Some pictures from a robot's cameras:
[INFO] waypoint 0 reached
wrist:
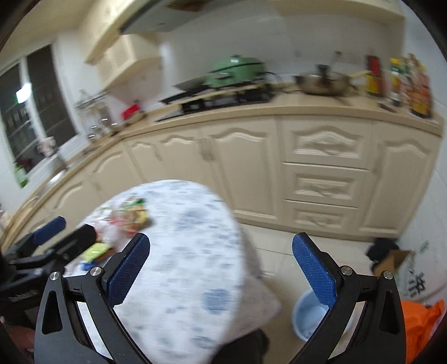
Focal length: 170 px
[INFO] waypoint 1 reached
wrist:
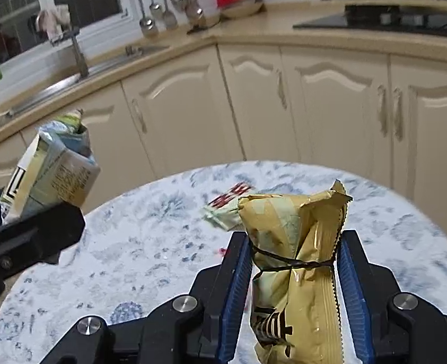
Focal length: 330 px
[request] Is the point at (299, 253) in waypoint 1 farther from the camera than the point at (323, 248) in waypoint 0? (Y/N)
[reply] N
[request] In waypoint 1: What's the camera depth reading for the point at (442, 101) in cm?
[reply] 56.7
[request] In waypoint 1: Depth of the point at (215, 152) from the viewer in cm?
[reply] 144.9
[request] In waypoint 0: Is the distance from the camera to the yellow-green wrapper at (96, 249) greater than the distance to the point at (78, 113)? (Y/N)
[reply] N
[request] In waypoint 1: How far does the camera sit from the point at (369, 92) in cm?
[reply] 73.4
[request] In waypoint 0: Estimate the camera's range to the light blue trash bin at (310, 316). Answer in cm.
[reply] 52.4
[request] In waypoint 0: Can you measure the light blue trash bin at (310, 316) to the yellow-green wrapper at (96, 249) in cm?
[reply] 85.0
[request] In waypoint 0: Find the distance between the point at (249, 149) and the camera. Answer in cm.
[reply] 75.5
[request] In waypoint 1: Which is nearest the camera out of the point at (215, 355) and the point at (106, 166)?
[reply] point at (215, 355)
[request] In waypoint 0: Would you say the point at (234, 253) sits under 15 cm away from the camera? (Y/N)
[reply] N
